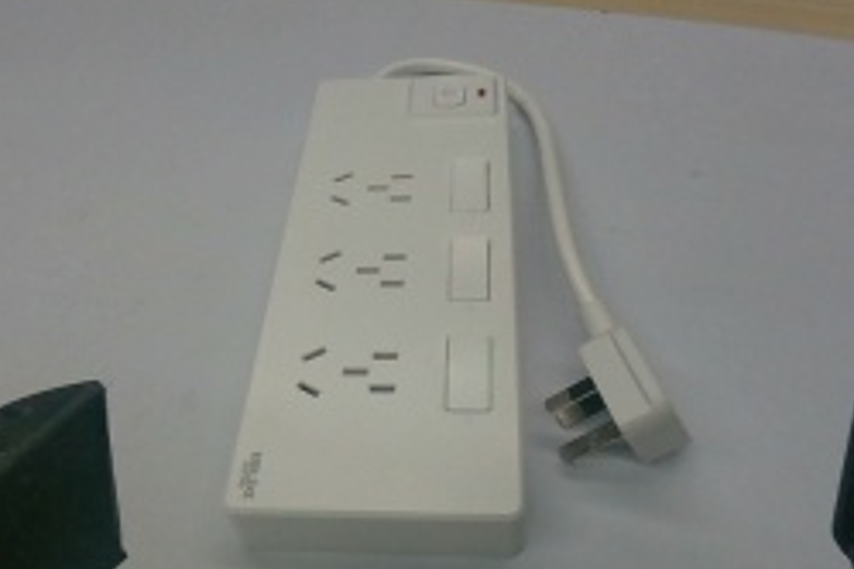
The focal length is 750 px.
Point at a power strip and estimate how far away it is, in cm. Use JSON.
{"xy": [375, 457], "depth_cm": 21.8}
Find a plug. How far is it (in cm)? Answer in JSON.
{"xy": [619, 389], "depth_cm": 21.8}
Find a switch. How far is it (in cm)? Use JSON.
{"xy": [468, 351], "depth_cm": 23.8}
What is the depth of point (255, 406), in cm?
23.3
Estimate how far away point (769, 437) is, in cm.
24.0
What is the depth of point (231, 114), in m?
0.370
